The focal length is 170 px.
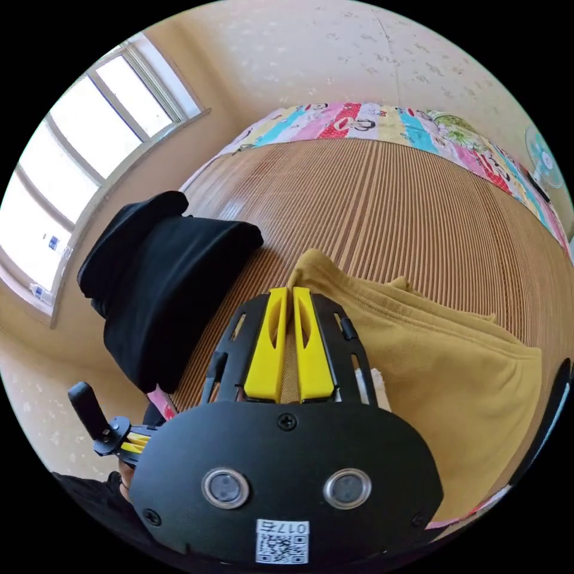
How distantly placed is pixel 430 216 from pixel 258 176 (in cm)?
49.1

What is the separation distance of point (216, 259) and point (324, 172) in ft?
1.179

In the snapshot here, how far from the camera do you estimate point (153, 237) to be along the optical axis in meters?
0.305

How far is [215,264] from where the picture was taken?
0.858 ft

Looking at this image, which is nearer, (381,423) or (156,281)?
(381,423)

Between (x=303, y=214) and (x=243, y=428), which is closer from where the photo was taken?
(x=243, y=428)

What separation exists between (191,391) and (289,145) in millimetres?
815

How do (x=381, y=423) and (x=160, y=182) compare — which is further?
(x=160, y=182)

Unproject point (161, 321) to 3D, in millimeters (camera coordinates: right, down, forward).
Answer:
(-200, 43, 219)

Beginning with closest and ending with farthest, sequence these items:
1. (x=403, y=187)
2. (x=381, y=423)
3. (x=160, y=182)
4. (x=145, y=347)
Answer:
(x=381, y=423) → (x=145, y=347) → (x=403, y=187) → (x=160, y=182)

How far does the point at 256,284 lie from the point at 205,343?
5.85 inches

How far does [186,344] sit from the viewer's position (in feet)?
0.889

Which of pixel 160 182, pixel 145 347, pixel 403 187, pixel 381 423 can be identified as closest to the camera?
pixel 381 423

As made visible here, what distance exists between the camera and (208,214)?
1.479 ft

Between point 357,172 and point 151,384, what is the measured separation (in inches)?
25.57

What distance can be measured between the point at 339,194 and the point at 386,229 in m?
0.139

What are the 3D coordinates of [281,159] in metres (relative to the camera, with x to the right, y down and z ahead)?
(-0.021, -0.452, 0.462)

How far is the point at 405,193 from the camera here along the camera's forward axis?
28.2 cm

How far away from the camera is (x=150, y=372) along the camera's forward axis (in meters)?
0.218

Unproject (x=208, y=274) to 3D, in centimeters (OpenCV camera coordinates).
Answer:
(-13.1, -3.2, 25.9)

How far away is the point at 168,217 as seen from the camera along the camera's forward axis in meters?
0.336

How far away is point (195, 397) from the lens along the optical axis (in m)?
0.253

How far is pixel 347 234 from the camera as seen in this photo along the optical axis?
11.20 inches
